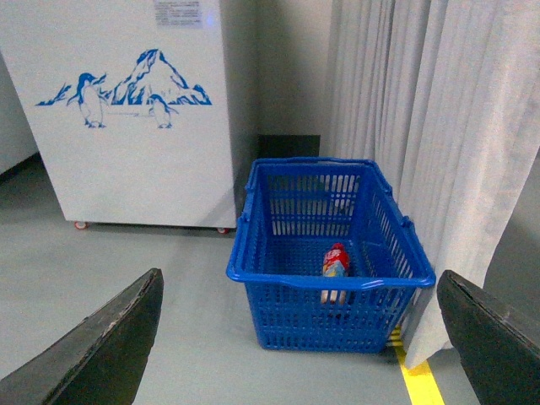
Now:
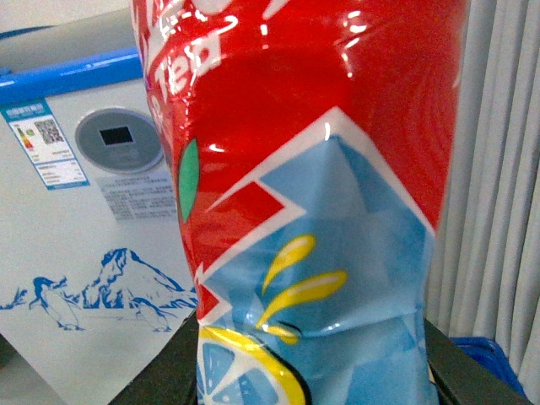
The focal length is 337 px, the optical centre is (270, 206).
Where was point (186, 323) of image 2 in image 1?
on the gripper
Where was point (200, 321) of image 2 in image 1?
moved
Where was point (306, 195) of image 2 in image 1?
out of view
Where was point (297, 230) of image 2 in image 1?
out of view
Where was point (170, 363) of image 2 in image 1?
on the gripper
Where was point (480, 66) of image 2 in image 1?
out of view
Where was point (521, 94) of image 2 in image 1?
out of view
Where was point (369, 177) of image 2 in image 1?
out of view
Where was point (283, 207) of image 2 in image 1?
out of view
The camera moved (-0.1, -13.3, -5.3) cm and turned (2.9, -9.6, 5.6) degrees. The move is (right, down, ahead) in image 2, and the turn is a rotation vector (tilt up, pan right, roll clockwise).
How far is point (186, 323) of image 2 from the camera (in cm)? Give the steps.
Match in image 1: it moves with the camera, so can't triangulate
Depth by eye ≈ 7.7 cm
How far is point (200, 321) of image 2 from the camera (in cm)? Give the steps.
Match in image 1: it moved, so can't triangulate
Depth by eye ≈ 7.2 cm
